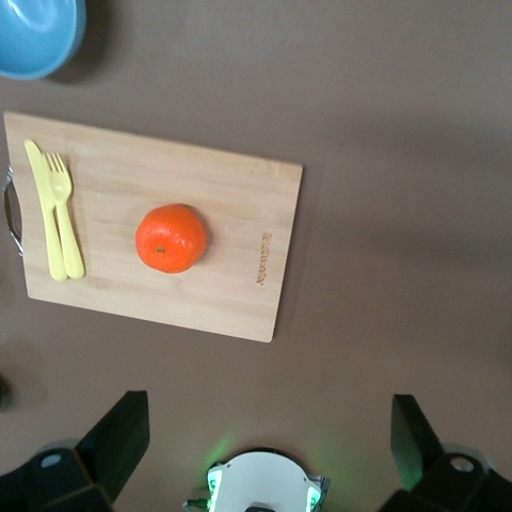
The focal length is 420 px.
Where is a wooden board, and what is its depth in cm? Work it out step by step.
Pixel: (126, 175)
Edge pixels: (20, 205), (286, 254)
Size in the image = sqrt((286 - 20)^2 + (254 - 205)^2) = 270 px
Actual size: about 32.3 cm
Depth = focal length * actual size / size in the image = 420 * 32.3 / 270 = 50.2 cm
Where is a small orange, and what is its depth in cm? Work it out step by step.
Pixel: (171, 239)
Edge pixels: (139, 255), (202, 223)
Size in the image = sqrt((202 - 139)^2 + (255 - 223)^2) = 71 px
Actual size: about 7.5 cm
Depth = focal length * actual size / size in the image = 420 * 7.5 / 71 = 44.4 cm
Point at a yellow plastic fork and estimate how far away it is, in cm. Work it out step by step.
Pixel: (60, 178)
Edge pixels: (55, 154), (78, 278)
Size in the image = sqrt((78 - 55)^2 + (278 - 154)^2) = 126 px
Actual size: about 15.3 cm
Depth = focal length * actual size / size in the image = 420 * 15.3 / 126 = 51.0 cm
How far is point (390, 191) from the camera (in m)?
0.47
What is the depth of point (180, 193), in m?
0.47
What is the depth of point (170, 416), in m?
0.64
